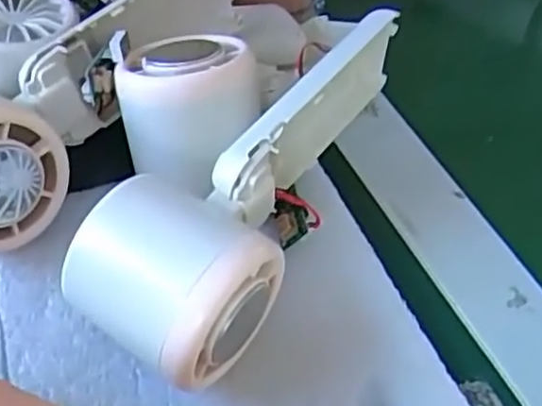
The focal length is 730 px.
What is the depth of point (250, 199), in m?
0.241
